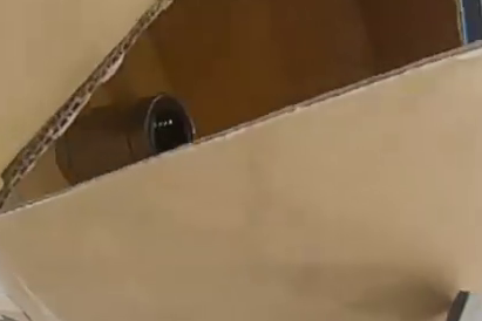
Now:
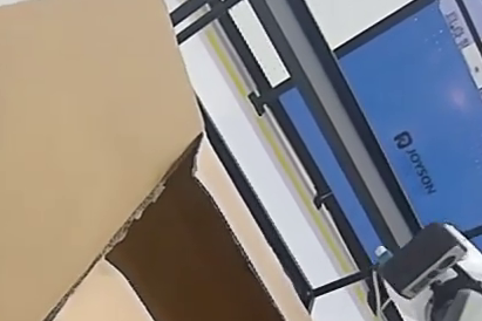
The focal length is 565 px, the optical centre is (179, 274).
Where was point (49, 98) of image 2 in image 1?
out of view
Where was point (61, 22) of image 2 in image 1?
out of view
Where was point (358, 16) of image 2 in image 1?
out of view
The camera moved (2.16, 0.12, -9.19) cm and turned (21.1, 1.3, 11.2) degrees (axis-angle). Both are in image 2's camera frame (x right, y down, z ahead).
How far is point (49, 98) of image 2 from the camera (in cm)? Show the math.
In image 1: out of view, so can't triangulate
Depth by eye ~ 25.0 cm
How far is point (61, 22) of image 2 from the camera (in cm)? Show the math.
In image 1: out of view, so can't triangulate
Depth by eye ~ 27.1 cm
